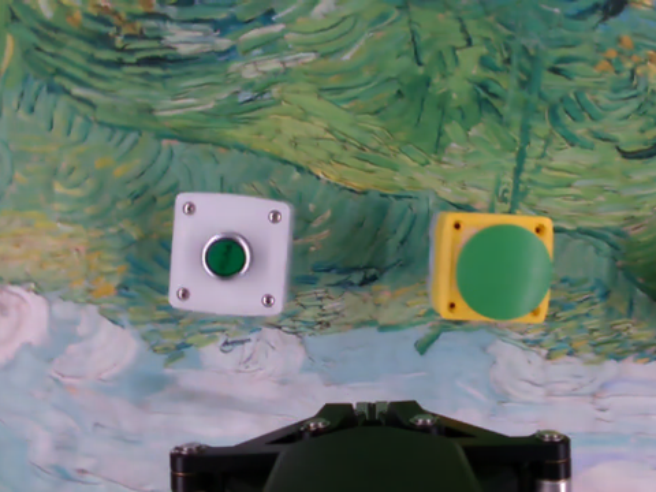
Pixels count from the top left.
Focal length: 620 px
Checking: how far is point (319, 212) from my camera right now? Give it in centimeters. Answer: 46.1 cm or so.
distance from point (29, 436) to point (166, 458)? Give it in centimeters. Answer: Roughly 10.1 cm in a straight line.
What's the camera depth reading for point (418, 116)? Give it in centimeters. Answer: Around 45.4 cm.
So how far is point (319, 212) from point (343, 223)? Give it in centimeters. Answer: Roughly 2.0 cm in a straight line.
